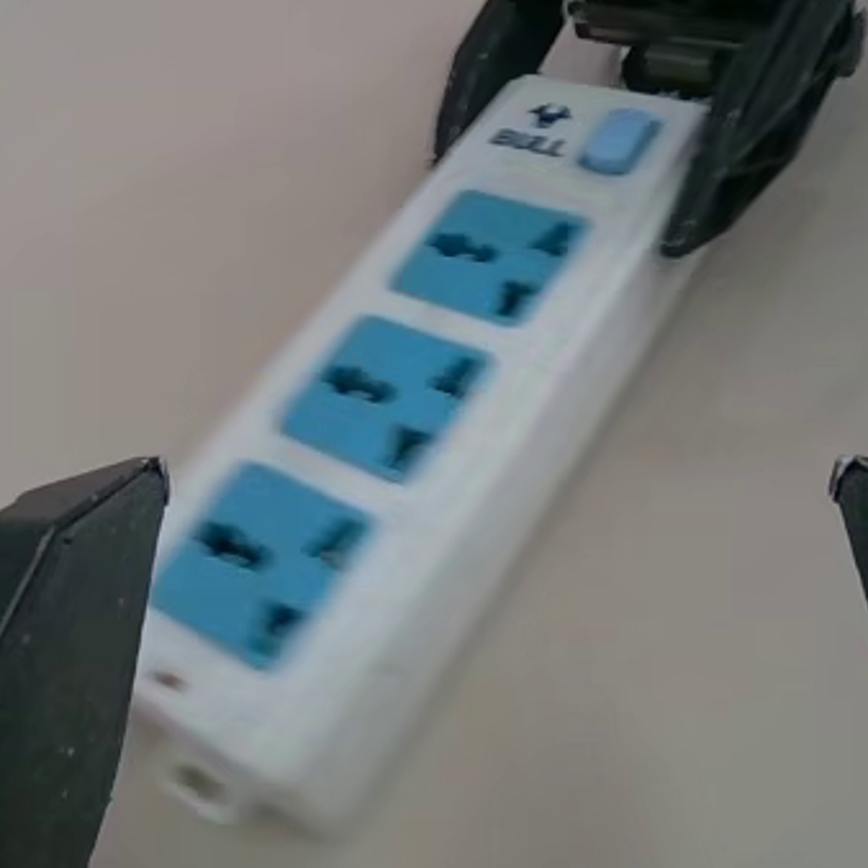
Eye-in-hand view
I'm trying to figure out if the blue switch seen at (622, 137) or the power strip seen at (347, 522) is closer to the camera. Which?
The power strip is in front.
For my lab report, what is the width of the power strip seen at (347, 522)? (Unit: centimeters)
Maybe 6.2 centimetres.
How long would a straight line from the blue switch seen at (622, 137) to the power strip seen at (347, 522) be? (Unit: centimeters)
They're about 10.9 centimetres apart.
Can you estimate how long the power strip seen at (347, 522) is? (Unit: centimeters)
It's 17.9 centimetres long.
